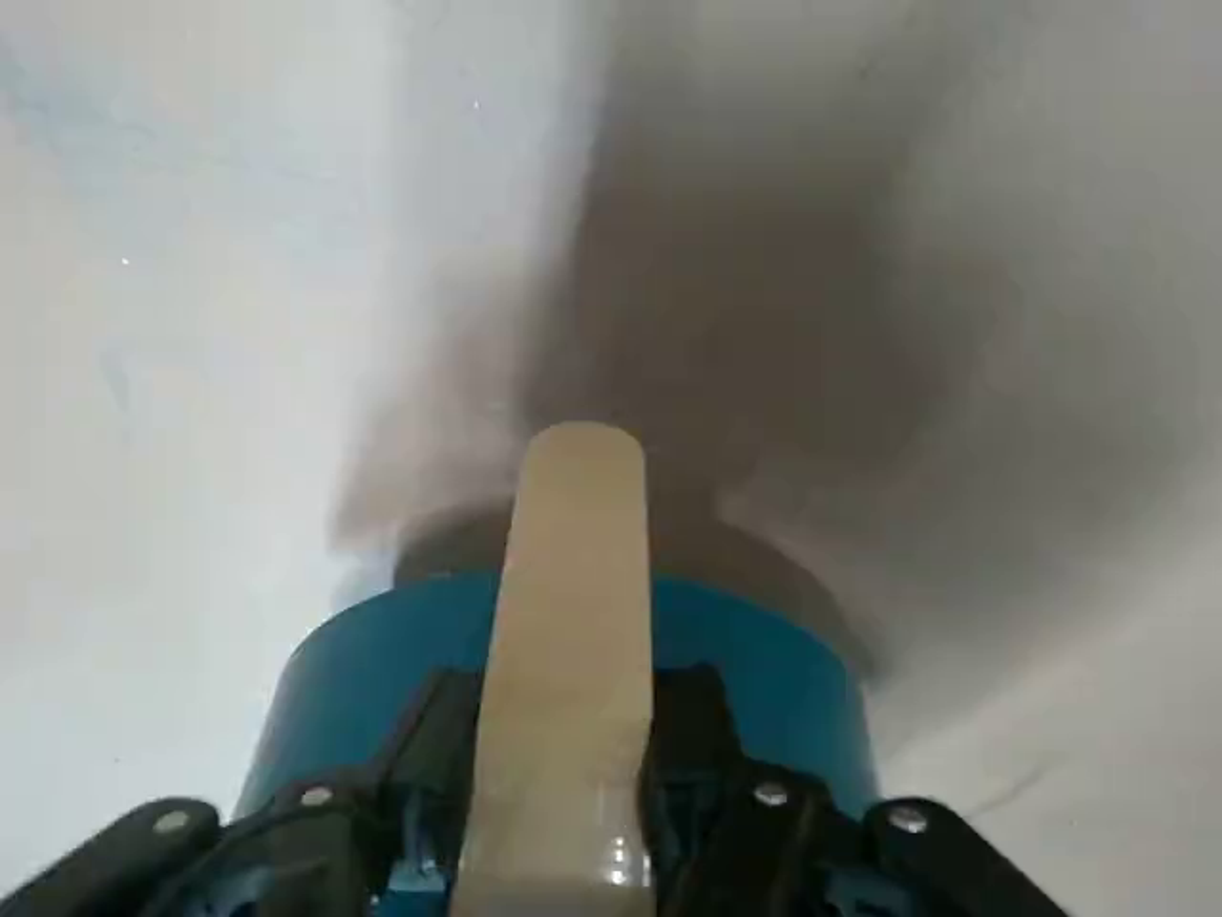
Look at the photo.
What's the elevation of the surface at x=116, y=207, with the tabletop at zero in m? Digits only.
0.000

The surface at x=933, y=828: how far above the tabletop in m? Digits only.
0.138

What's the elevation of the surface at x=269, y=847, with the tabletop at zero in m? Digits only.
0.146

